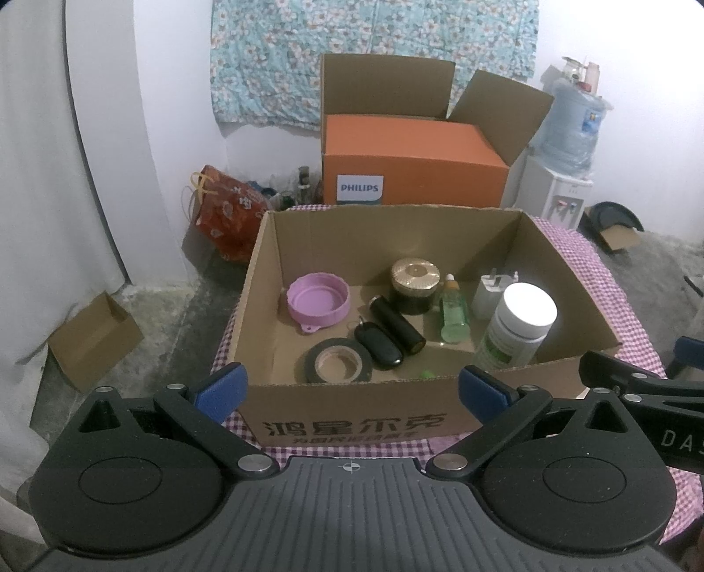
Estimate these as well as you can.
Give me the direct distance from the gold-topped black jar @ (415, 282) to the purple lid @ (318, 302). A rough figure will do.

110 mm

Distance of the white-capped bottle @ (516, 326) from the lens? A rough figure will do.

235 mm

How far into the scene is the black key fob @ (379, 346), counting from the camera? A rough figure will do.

325 mm

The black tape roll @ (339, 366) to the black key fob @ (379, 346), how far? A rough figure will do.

44 mm

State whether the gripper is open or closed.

The gripper is open.

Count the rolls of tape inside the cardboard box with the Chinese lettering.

One roll

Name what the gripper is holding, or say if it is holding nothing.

Nothing

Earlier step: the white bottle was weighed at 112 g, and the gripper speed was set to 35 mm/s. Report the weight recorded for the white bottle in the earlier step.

112 g

